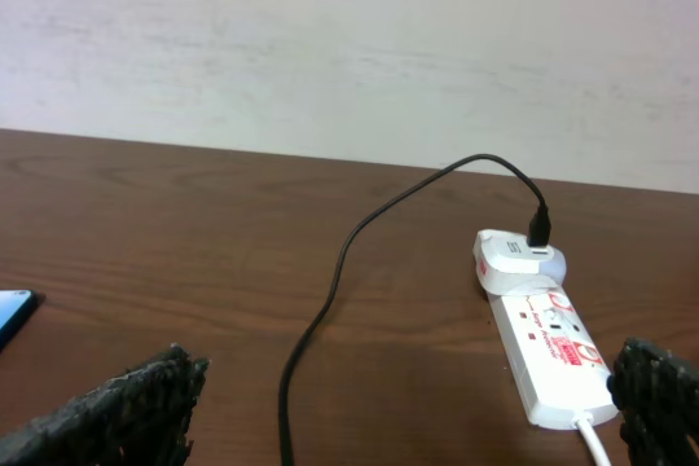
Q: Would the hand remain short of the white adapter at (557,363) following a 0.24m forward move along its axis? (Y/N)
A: N.
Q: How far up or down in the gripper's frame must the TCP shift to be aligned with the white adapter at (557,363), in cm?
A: Down: 13cm.
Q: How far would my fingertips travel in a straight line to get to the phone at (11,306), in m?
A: 0.35m.
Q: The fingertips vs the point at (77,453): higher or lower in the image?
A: Higher.
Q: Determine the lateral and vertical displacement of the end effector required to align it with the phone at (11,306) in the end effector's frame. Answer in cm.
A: Left: 28cm, down: 10cm.
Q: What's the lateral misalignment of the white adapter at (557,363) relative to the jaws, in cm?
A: Right: 11cm.
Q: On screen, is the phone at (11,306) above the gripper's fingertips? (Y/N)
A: Y.
